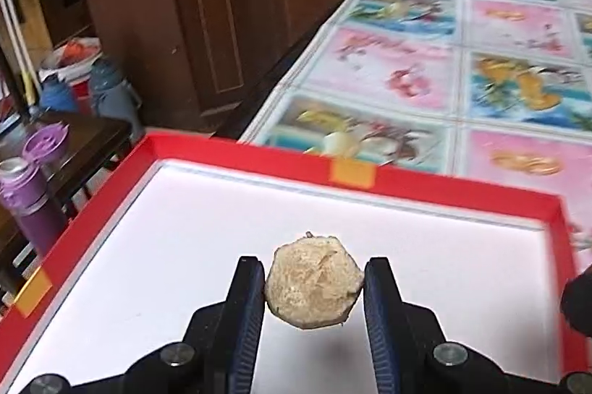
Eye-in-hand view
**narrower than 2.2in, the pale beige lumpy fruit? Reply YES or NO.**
YES

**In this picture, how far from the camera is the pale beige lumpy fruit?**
About 4.3in

